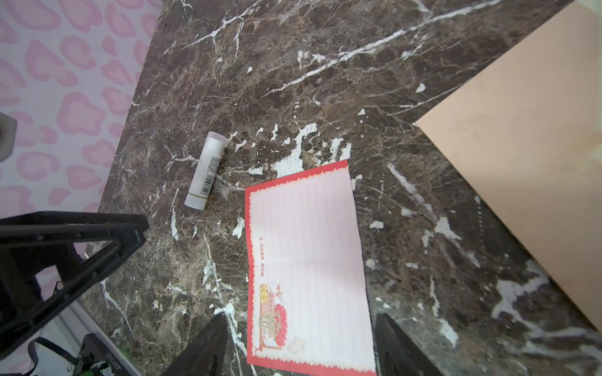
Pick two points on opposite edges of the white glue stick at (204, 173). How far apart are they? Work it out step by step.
Real span ≈ 9.7 cm
Edge pixels: (193, 207), (219, 133)
Apparent span = √((219 − 193)² + (207 − 133)²) = 78 px
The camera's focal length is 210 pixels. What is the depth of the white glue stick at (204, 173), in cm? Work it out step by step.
Depth = focal length × real span ÷ apparent span = 210 × 9.7 ÷ 78 = 26.1 cm
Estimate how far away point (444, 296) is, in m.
0.15
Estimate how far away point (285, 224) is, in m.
0.22
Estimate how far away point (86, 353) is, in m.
0.34
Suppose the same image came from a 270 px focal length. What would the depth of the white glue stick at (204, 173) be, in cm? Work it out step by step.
Depth = focal length × real span ÷ apparent span = 270 × 9.7 ÷ 78 = 33.6 cm
